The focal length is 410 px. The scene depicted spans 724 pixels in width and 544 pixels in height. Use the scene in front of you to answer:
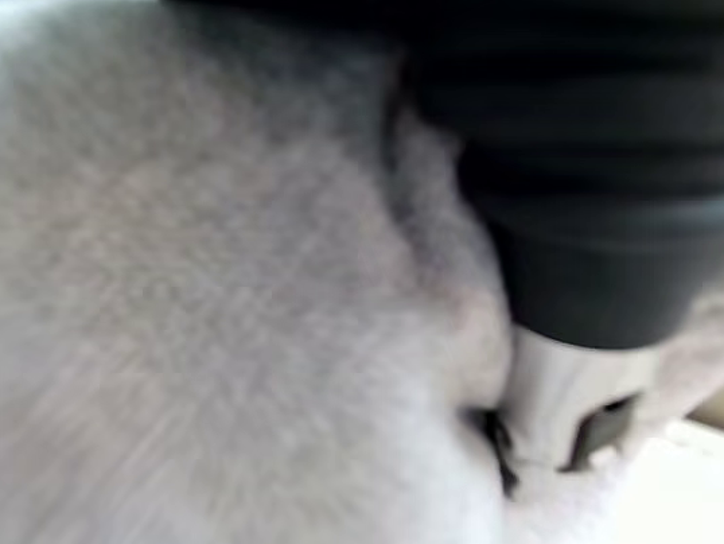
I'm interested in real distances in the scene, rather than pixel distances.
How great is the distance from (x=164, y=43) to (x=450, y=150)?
61 mm

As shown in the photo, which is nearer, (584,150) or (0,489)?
(584,150)

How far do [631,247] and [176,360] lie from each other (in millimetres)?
82

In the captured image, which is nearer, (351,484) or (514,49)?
(514,49)

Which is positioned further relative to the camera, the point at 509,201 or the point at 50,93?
the point at 50,93

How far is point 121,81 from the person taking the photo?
84 millimetres

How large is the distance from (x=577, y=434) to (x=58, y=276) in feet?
0.349

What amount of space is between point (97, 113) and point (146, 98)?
0.010 m

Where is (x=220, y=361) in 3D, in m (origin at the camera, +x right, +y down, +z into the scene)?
(-0.028, 0.018, 0.081)

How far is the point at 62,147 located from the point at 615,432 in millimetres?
124

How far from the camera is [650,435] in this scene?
0.081 meters

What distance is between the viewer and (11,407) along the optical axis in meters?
0.079

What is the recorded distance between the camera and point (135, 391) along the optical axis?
8.1 cm

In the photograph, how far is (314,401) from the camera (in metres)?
0.077

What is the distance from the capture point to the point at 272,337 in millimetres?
81

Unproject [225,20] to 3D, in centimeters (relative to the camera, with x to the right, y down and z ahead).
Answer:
(-2.7, -5.0, 8.3)

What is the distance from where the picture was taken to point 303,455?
0.250ft

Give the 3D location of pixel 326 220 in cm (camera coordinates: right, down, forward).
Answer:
(-0.7, -1.0, 8.1)

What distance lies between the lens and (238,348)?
81 mm

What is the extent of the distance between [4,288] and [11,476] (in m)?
0.035

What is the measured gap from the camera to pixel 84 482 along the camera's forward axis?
7.6 centimetres
